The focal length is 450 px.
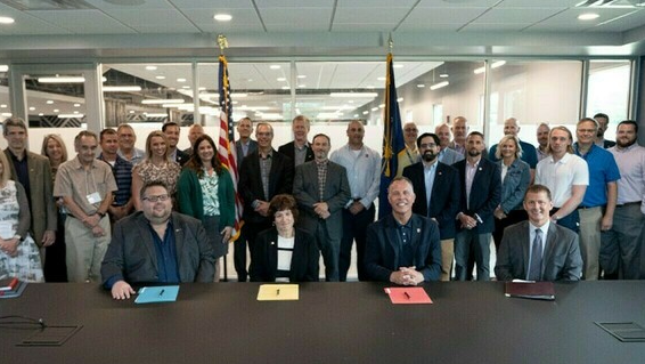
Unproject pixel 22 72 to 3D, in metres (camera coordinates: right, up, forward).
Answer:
(-3.43, 1.25, 5.15)

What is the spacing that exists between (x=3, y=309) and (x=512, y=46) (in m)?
4.71

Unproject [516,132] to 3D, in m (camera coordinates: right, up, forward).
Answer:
(1.94, 0.49, 4.55)

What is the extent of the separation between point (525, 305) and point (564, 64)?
14.5 ft

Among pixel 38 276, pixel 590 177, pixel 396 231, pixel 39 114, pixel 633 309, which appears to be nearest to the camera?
pixel 633 309

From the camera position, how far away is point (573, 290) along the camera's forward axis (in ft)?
7.01

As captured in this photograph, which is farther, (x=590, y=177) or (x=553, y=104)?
(x=553, y=104)

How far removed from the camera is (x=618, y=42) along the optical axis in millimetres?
4653

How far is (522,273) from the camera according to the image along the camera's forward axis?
2.47 metres

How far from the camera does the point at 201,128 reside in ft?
14.7

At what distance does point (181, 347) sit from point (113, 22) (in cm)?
346

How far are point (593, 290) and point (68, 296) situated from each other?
8.02 feet

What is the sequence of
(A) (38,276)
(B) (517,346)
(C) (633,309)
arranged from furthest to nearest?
(A) (38,276) → (C) (633,309) → (B) (517,346)

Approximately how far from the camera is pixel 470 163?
372 cm

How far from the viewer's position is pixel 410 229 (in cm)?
259

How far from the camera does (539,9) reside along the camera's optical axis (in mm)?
3725

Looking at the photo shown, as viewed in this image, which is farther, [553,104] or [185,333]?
[553,104]

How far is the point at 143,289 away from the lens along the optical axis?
213 cm

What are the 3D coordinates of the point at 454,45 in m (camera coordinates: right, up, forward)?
(1.35, 1.40, 4.66)

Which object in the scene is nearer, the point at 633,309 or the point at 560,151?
the point at 633,309

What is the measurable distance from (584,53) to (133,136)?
482 cm

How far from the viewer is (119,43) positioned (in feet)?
14.9

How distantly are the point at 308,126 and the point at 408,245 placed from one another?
6.18 ft
